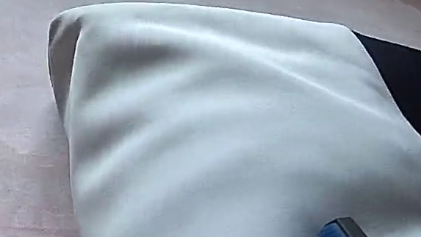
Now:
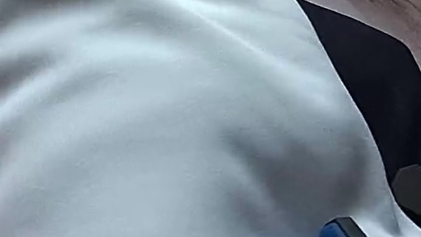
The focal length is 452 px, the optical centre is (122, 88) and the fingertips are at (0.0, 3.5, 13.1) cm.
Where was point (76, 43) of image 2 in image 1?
[167, 101]
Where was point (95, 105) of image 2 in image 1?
[189, 155]
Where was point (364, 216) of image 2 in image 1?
out of view
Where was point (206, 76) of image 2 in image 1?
[284, 120]
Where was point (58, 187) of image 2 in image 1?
[161, 229]
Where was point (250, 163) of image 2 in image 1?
[328, 193]
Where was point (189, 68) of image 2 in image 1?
[268, 115]
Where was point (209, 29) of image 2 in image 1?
[284, 78]
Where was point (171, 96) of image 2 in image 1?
[255, 142]
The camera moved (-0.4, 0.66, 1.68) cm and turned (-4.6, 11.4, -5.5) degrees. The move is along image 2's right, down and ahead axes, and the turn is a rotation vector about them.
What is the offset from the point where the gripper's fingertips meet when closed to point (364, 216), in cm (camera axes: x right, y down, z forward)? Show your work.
In image 1: out of view, so can't triangulate
Depth by eye ≈ 12.2 cm
Right of the camera ≈ 7.5 cm
Down from the camera ≈ 4.0 cm
Offset = (right, down, depth) - fingertips = (7.5, 4.0, 12.2) - (0.0, 3.5, 13.1) = (7.5, 0.5, -0.9) cm
Would the fingertips close on that exact spot? no
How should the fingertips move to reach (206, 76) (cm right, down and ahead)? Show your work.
In image 1: (284, 120)
Lens distortion: too large to triangulate
Depth by eye ≈ 13.0 cm
Right of the camera = (x - centre x) × depth / focal length = (206 - 122) × 13.0 / 452 = 2.4 cm
Down from the camera = (y - centre y) × depth / focal length = (76 - 88) × 13.0 / 452 = -0.3 cm
Offset = (right, down, depth) - fingertips = (2.4, -0.3, 13.0) - (0.0, 3.5, 13.1) = (2.4, -3.8, -0.1) cm
Would the fingertips close on that exact spot? no
